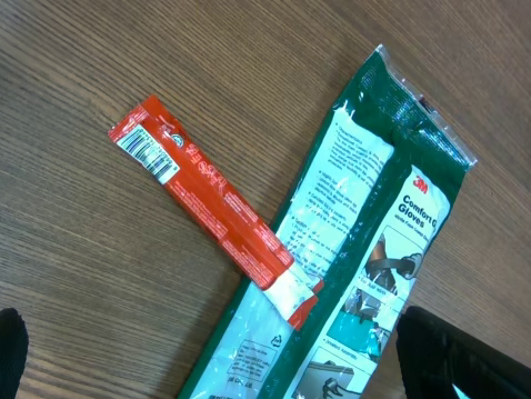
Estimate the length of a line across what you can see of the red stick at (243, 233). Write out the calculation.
True size ≈ 16.1 cm
Opposite edges: (129, 113), (312, 305)
Size in the image = √((312 - 129)² + (305 - 113)²) = 265 px
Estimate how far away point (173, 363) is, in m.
0.216
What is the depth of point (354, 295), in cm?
24.0
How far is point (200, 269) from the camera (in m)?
0.216
